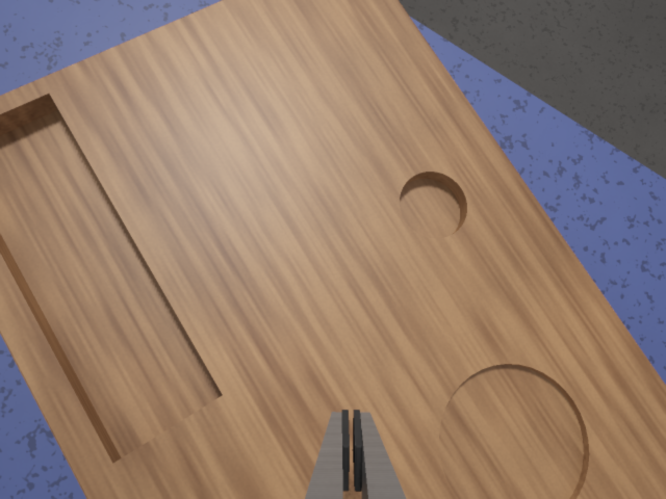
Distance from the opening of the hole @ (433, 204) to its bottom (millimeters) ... 7
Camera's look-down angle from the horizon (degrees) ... 74
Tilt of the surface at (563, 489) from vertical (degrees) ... 90
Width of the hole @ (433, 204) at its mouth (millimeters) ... 23
